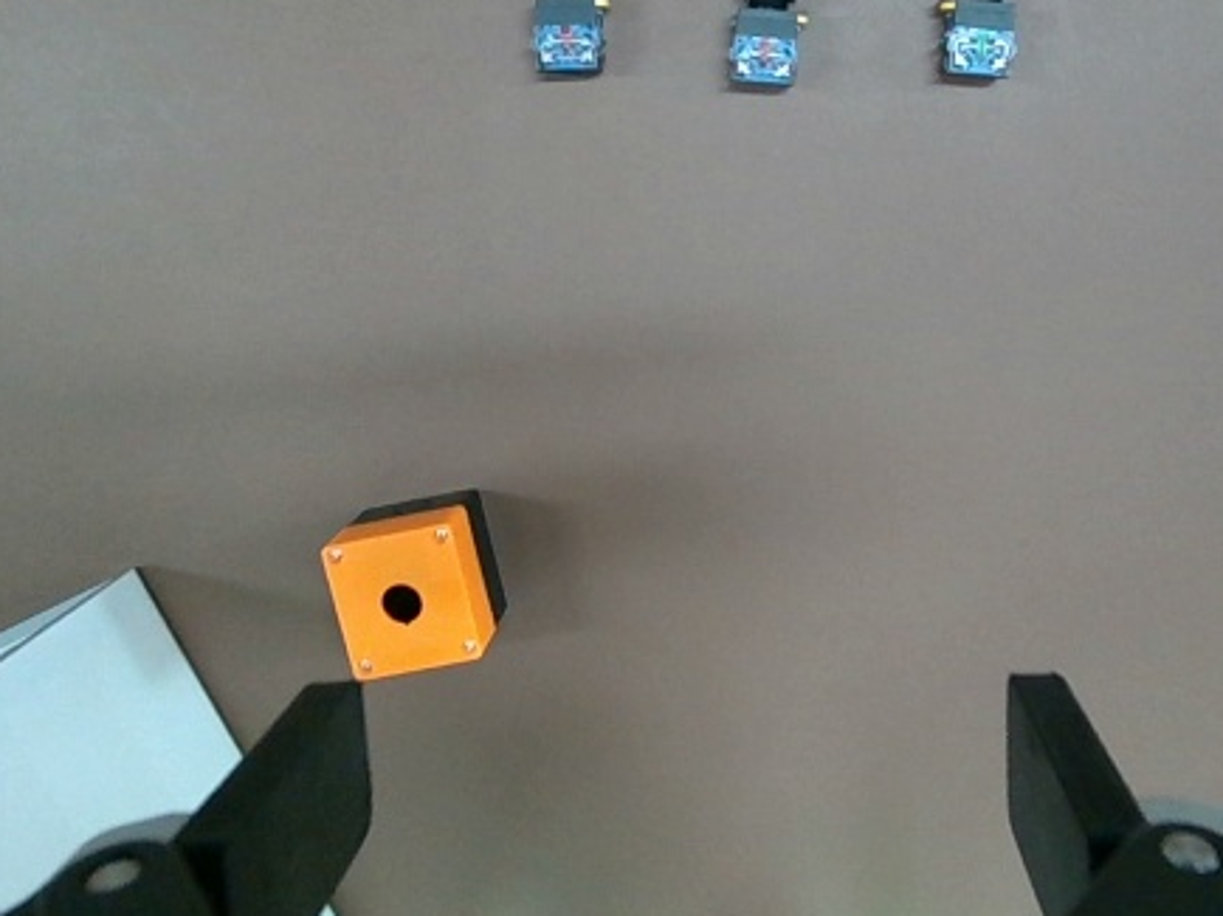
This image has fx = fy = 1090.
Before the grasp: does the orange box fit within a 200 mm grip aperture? Yep
